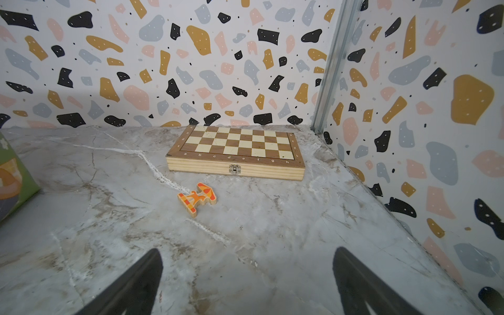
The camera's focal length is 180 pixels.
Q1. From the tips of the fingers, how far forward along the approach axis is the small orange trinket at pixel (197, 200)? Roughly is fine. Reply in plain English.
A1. About 14 centimetres, forward only.

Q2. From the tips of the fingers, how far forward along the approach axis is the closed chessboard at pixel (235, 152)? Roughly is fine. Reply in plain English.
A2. About 23 centimetres, forward only.

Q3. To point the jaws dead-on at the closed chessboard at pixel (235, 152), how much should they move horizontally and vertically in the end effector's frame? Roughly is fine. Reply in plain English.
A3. Go 2 centimetres left and 5 centimetres down.

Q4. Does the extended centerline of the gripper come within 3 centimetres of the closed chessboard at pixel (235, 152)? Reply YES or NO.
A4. NO

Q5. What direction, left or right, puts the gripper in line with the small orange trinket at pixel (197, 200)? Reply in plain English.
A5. Left, as far as I can tell.

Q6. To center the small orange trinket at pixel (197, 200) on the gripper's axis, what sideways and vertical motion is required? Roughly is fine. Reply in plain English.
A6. Go 7 centimetres left and 8 centimetres down.

